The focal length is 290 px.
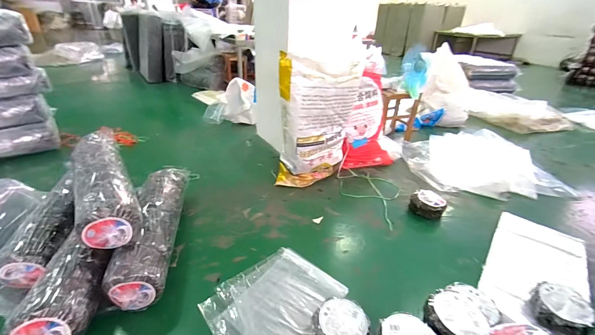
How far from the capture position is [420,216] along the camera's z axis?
4.884 ft

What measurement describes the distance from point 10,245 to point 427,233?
64.77 inches

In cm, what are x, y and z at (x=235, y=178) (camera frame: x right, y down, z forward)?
(-38.9, 6.7, 180.6)

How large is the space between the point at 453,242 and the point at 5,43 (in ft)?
8.880

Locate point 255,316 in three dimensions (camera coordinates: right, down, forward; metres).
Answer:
(-0.146, 0.517, 0.997)

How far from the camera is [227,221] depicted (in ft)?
4.736

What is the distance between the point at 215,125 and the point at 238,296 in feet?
5.758

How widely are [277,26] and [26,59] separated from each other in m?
1.610

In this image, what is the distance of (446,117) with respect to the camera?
2.528 m

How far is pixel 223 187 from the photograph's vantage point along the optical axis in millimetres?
1694

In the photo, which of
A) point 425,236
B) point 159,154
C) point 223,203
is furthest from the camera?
point 159,154

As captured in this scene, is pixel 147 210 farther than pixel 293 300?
Yes

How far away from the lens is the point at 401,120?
2509mm

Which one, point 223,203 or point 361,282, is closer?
point 361,282

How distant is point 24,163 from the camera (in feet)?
5.893

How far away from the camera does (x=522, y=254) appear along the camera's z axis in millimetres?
1339

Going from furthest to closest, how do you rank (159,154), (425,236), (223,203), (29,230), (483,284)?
(159,154) > (223,203) > (425,236) > (483,284) > (29,230)

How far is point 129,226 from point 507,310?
142.9 centimetres

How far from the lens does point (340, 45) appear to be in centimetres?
185.8

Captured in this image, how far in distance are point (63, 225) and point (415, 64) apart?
212.3cm

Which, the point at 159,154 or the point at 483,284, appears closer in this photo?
the point at 483,284

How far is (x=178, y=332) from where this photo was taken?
94.9 cm

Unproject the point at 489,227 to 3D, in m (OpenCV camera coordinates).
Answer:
(1.010, 0.314, 1.503)
